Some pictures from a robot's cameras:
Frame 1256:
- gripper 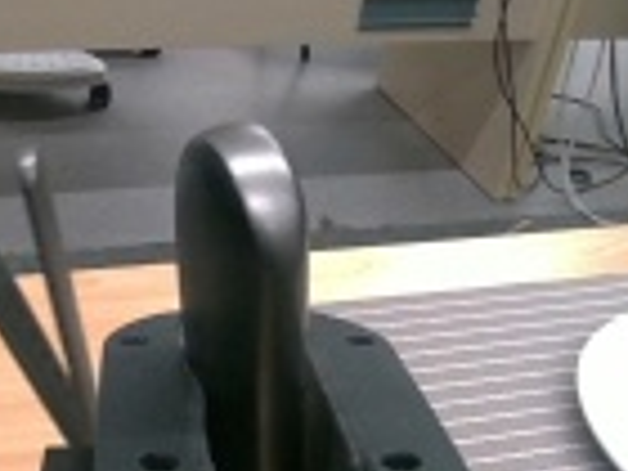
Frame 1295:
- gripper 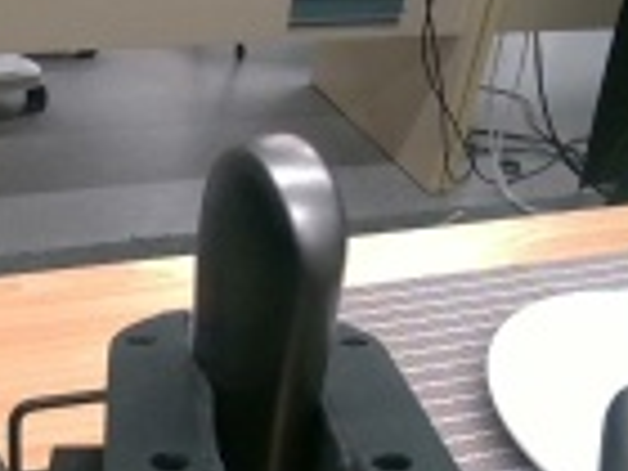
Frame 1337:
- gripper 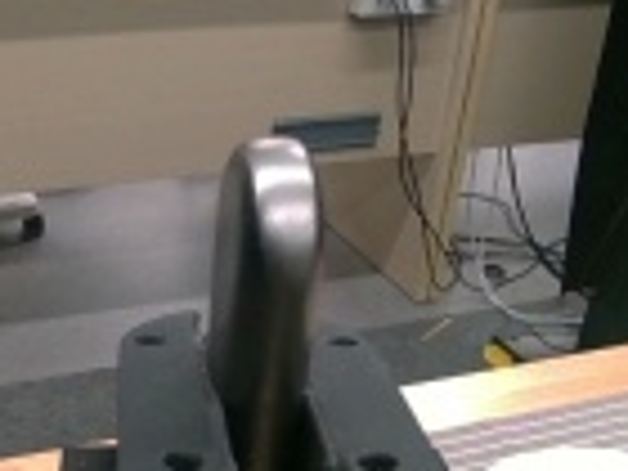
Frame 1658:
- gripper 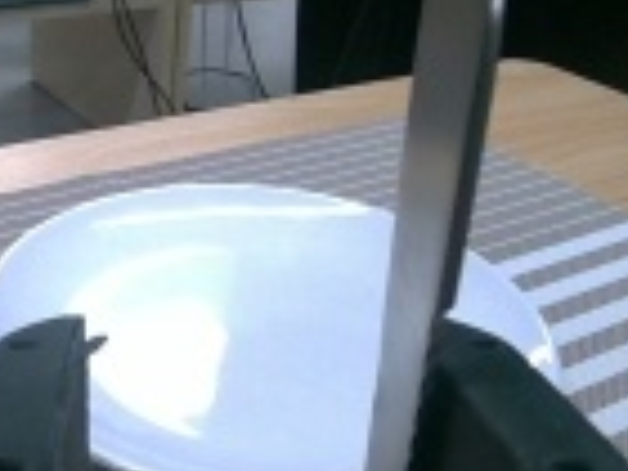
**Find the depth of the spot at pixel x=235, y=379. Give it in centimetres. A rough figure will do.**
33

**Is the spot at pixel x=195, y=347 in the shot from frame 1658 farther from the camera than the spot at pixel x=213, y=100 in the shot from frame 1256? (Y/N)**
N

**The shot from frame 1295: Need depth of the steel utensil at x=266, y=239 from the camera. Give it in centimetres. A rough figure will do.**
9

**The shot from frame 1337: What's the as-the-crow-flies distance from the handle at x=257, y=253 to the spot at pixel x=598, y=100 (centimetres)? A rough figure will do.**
167

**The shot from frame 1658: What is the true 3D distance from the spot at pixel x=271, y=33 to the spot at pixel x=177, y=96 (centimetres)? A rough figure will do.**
30

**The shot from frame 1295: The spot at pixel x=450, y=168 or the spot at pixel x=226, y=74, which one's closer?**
spot at pixel x=450, y=168

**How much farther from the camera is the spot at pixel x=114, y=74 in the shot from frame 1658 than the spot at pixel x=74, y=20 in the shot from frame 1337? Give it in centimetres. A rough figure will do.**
41

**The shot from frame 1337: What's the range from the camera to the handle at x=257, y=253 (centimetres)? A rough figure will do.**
9

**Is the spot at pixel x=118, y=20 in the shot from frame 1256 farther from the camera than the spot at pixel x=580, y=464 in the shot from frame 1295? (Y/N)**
Y

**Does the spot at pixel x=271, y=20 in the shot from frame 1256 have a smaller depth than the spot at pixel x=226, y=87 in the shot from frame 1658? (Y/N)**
Y

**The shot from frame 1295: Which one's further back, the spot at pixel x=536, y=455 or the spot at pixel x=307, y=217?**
spot at pixel x=536, y=455

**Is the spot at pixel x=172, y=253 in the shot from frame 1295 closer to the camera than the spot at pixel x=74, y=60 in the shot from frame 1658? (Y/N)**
Y

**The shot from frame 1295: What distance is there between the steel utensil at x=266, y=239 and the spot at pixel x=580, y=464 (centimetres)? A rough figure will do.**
39

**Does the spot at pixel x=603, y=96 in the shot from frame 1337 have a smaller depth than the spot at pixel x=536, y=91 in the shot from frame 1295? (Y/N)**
Y

